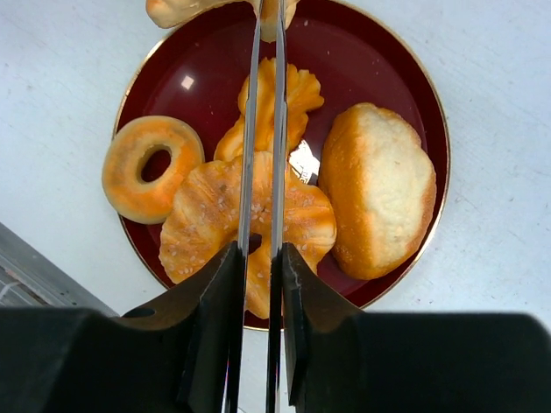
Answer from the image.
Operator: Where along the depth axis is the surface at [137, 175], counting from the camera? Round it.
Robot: 30cm, roughly.
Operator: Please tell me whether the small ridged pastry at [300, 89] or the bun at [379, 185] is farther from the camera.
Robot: The small ridged pastry is the more distant one.
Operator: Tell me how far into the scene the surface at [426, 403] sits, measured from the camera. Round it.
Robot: Looks like 3cm.
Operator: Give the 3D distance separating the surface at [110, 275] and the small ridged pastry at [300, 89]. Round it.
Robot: My estimate is 26cm.
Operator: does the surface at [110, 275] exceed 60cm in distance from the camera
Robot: no
